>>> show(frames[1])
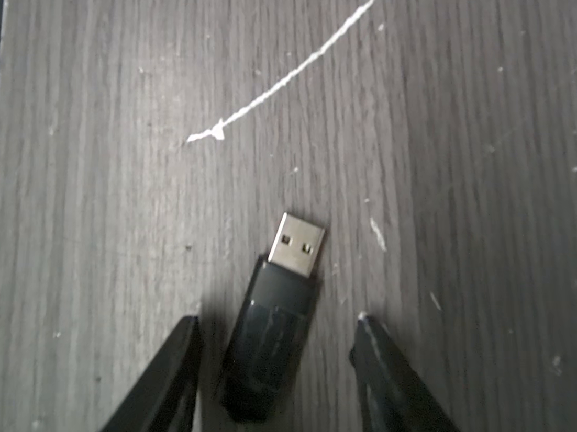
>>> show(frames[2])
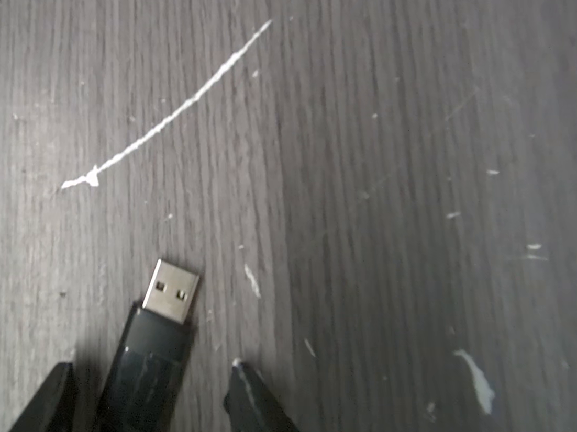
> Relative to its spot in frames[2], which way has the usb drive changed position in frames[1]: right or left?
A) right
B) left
A
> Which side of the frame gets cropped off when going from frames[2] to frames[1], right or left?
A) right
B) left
A
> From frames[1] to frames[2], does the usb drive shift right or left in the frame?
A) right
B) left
B
